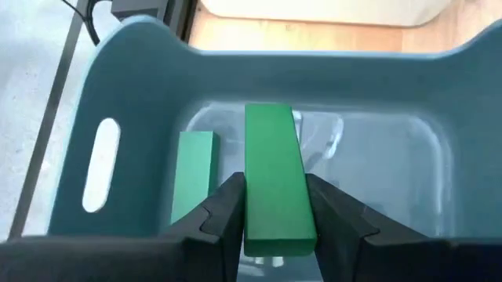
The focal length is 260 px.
How far are the green bar at (274, 180) and the teal tray at (141, 70) from each other? Answer in a sentence.
The Euclidean distance from the green bar at (274, 180) to the teal tray at (141, 70) measures 9.6 cm.
How wide does the hand have to open to take the green bar at (274, 180)? Answer in a sentence.
A gripper closing on the green bar at (274, 180) needs an opening of about 2.3 cm.
Which has the larger distance to the camera, the teal tray at (141, 70) or the green bar at (274, 180)? Answer in a sentence.
Of the teal tray at (141, 70) and the green bar at (274, 180), the one farther from the camera is the teal tray.
